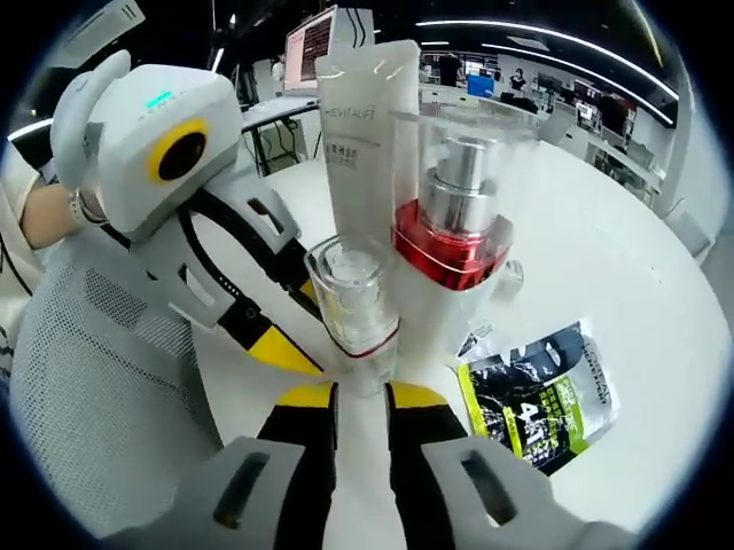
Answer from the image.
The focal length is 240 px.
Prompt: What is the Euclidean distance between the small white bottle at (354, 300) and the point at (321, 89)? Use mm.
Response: about 93 millimeters

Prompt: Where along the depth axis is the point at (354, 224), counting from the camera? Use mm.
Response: about 113 millimeters

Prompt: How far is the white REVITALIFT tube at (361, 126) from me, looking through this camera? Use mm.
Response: about 78 millimeters

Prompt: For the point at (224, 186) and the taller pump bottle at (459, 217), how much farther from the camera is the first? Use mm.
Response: about 45 millimeters

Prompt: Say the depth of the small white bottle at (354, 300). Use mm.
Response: about 79 millimeters

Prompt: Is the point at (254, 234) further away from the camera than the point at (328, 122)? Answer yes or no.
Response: yes

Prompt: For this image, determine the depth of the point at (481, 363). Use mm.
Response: about 164 millimeters

